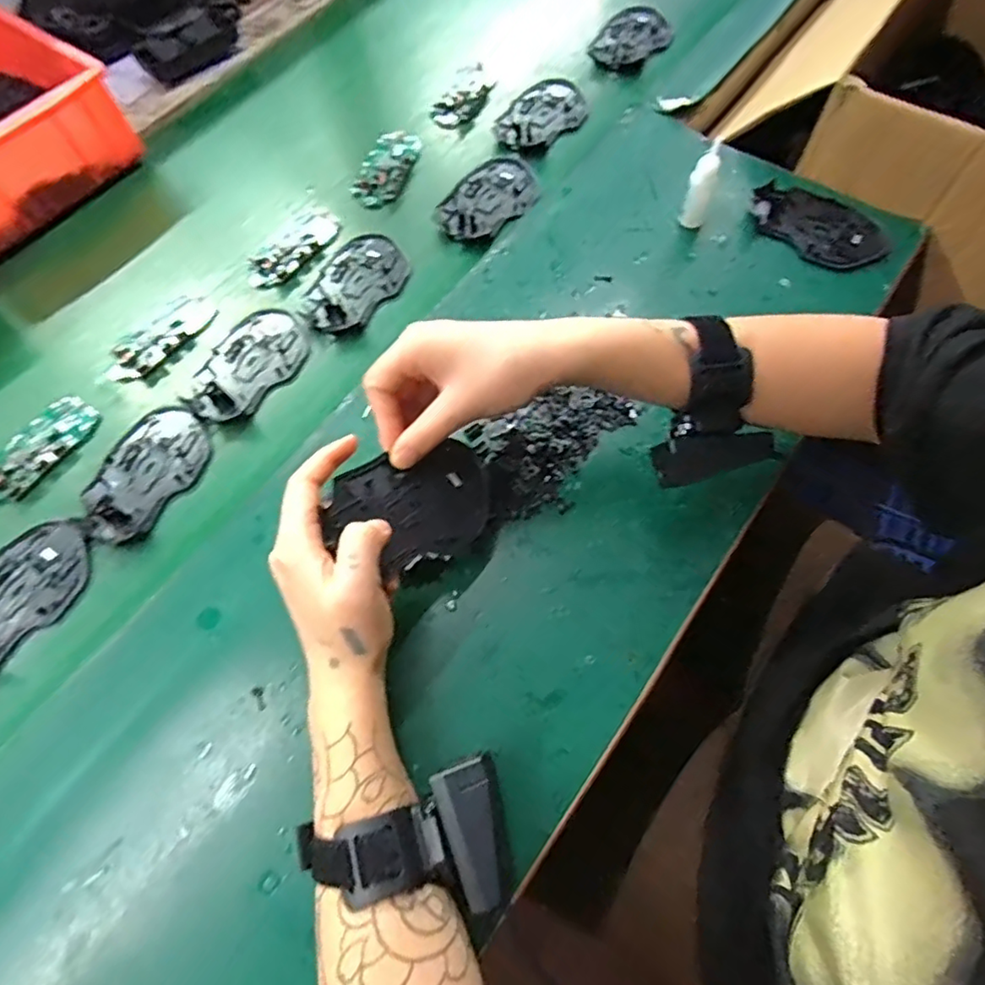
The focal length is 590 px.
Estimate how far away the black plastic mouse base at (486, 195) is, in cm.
55.9
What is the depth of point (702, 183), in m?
0.492
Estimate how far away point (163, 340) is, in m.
0.500
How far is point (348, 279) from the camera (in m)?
0.517
